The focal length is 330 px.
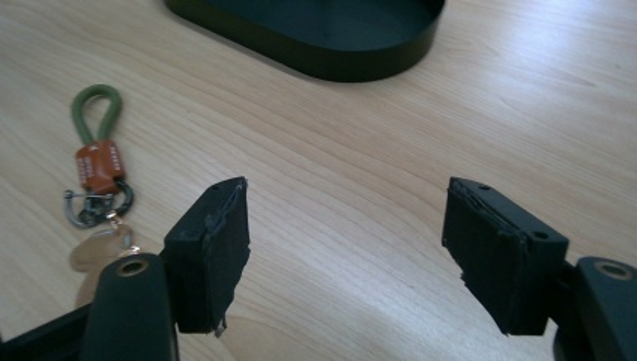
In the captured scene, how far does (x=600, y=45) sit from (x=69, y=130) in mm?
427

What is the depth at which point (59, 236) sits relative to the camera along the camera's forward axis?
0.19 metres

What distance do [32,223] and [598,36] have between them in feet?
1.47

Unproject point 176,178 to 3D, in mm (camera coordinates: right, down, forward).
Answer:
(-93, -1, 214)

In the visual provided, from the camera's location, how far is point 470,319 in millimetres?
164

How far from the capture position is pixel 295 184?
0.685ft

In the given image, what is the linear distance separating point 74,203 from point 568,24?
41.5cm

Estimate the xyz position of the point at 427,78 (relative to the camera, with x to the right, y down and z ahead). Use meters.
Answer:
(0.086, -0.079, 0.256)

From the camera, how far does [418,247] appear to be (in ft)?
0.60

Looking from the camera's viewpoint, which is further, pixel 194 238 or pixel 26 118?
pixel 26 118

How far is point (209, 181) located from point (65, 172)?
0.332ft

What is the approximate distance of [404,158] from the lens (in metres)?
0.22

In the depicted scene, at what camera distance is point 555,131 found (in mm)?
225

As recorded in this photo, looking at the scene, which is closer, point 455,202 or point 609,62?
point 455,202

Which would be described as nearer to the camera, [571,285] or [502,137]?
[571,285]

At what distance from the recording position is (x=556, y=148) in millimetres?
217

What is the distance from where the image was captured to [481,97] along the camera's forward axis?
0.24 meters

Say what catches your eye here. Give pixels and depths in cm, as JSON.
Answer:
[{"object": "keychain", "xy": [96, 170], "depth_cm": 20.5}, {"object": "tray", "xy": [316, 45], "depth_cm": 23.5}]
